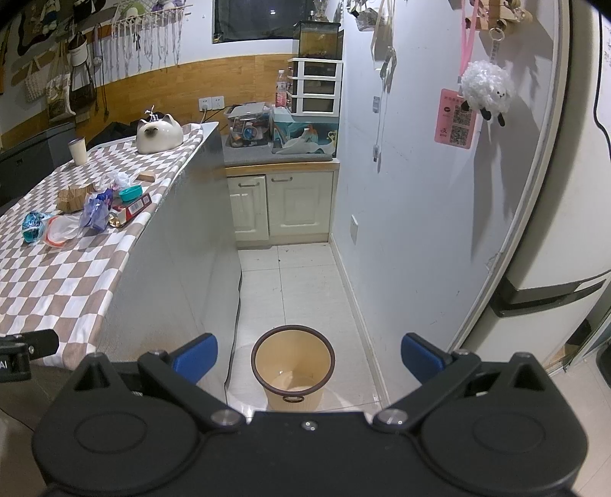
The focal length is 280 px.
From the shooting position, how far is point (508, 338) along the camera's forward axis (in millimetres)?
478

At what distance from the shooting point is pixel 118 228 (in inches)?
16.52

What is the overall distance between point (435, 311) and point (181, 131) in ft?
3.077

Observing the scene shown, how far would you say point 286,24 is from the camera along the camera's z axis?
132.5 centimetres

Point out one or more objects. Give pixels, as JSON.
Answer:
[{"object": "fridge", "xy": [564, 229]}]

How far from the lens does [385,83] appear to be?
2.356 feet

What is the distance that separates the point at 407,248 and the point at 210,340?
2.268 feet

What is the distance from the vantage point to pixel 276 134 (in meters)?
1.277

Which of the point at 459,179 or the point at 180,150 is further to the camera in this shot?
the point at 180,150

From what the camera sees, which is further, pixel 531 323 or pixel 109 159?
pixel 109 159

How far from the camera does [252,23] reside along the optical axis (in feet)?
4.202

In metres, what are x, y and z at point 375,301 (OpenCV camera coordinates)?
(0.228, 0.134, 1.008)

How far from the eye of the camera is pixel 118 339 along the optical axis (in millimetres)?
293

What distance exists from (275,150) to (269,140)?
0.601 ft

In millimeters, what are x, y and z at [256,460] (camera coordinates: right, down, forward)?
(-10, 36, 43)

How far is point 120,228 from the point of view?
0.420 m

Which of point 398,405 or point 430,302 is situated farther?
point 430,302

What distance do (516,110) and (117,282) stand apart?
24.11 inches
